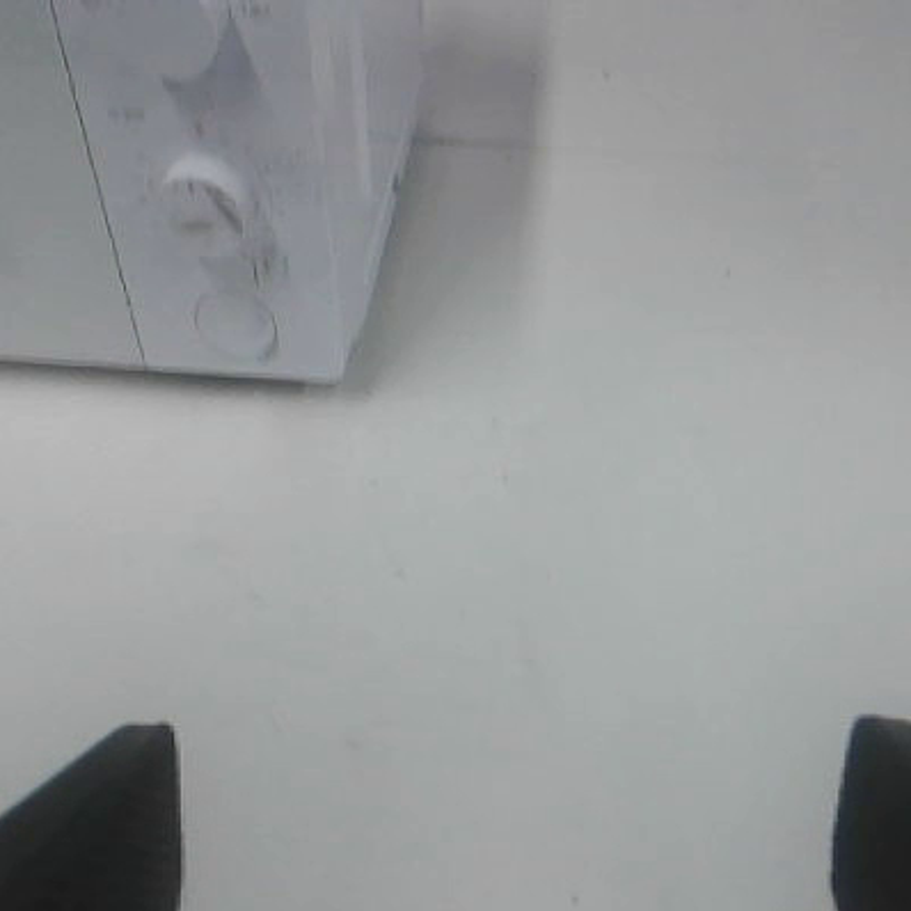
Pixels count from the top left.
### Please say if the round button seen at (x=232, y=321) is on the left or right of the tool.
Left.

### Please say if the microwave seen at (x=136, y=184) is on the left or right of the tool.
Left.

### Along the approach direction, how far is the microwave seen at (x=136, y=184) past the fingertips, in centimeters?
38.2 centimeters.

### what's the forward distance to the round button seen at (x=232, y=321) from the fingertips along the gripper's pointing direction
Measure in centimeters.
40.8 centimeters.

